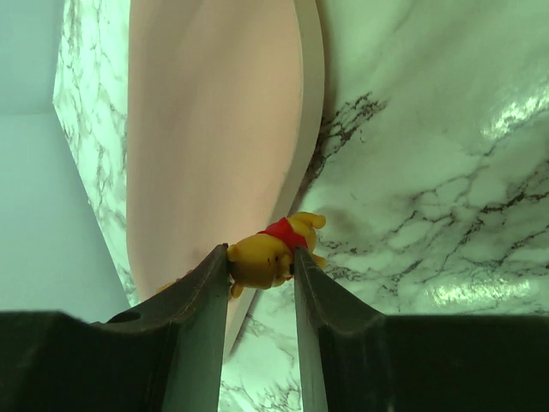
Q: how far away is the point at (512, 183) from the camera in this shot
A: 121 mm, roughly.
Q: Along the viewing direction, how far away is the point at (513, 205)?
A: Approximately 123 mm.
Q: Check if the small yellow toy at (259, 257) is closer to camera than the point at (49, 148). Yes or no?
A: yes
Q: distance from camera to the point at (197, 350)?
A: Maybe 83 mm.
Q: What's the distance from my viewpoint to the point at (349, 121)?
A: It's about 164 mm away.
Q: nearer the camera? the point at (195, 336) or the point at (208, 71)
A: The point at (195, 336) sits closer.
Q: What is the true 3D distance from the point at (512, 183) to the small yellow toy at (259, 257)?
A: Close to 99 mm.
